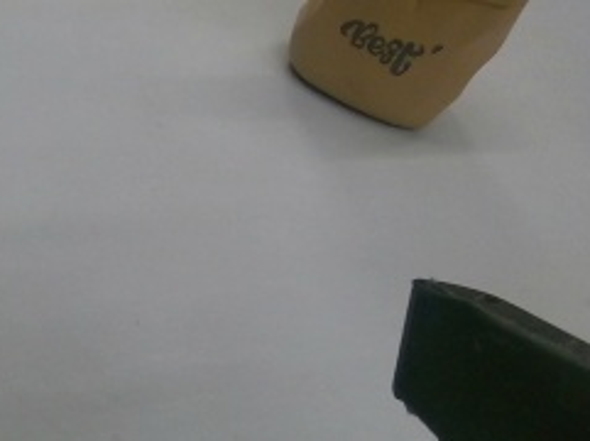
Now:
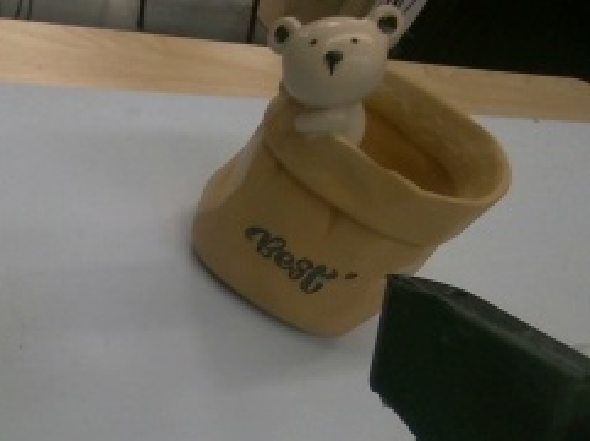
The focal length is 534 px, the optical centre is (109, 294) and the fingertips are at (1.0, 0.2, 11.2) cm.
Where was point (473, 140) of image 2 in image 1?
out of view
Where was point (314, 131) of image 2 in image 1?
out of view
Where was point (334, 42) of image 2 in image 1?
out of view
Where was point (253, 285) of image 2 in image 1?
[347, 81]
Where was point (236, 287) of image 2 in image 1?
[330, 89]
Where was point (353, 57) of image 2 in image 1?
out of view
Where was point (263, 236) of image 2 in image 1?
[356, 27]
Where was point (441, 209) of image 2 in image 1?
out of view
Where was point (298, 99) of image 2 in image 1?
out of view
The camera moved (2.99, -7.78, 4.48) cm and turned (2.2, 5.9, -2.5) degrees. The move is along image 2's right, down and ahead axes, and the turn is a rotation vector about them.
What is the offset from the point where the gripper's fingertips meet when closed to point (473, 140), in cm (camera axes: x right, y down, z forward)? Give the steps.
Match in image 1: out of view, so can't triangulate
Depth ≈ 18.3 cm
Right of the camera = (x - centre x) × depth / focal length = (473 - 109) × 18.3 / 534 = 12.5 cm
Down from the camera = (y - centre y) × depth / focal length = (140 - 294) × 18.3 / 534 = -5.3 cm
From the fingertips = (right, down, depth) - fingertips = (12.5, -5.3, 18.3) - (1.0, 0.2, 11.2) = (11.5, -5.5, 7.1) cm
Is that point where the fingertips would close? no
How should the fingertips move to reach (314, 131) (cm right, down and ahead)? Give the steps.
Match in image 1: out of view, so can't triangulate
Depth ≈ 16.0 cm
Right of the camera = (x - centre x) × depth / focal length = (314 - 109) × 16.0 / 534 = 6.1 cm
Down from the camera = (y - centre y) × depth / focal length = (131 - 294) × 16.0 / 534 = -4.9 cm
From the fingertips = (right, down, depth) - fingertips = (6.1, -4.9, 16.0) - (1.0, 0.2, 11.2) = (5.1, -5.1, 4.8) cm
Is that point where the fingertips would close? no
